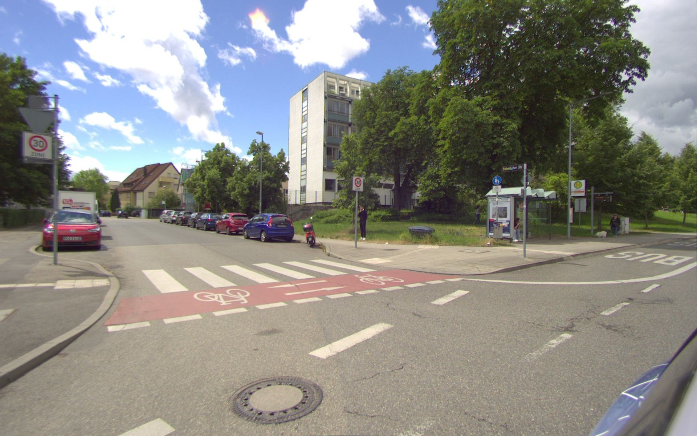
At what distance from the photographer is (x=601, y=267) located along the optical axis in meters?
11.1

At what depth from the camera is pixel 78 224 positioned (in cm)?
1363

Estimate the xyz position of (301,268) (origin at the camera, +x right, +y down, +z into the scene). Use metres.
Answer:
(-1.20, 1.48, 10.12)

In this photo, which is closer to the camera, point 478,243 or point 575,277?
point 575,277

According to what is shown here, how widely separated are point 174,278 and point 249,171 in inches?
1363

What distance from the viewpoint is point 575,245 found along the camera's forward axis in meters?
16.0

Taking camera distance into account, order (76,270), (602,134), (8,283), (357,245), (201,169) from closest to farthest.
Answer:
(8,283) < (76,270) < (357,245) < (602,134) < (201,169)

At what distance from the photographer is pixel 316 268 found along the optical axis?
1012 centimetres

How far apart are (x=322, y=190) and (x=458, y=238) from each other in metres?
30.9

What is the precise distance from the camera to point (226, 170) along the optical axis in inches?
1820

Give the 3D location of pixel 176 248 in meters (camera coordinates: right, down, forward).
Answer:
(-6.76, 1.35, 14.53)

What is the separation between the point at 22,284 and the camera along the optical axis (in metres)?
6.86

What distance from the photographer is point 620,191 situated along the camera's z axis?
28.4 metres

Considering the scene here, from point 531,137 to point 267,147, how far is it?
27934mm

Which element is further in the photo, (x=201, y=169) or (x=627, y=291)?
(x=201, y=169)

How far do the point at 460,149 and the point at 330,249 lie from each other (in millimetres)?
13691

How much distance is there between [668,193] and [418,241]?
31.3m

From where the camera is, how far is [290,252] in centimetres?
1414

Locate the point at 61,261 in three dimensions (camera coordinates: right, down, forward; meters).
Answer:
(-7.50, 1.21, 9.57)

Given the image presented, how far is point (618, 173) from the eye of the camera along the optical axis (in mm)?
28403

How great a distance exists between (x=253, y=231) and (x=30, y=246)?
31.6 feet

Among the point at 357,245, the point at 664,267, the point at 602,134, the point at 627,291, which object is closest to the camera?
the point at 627,291
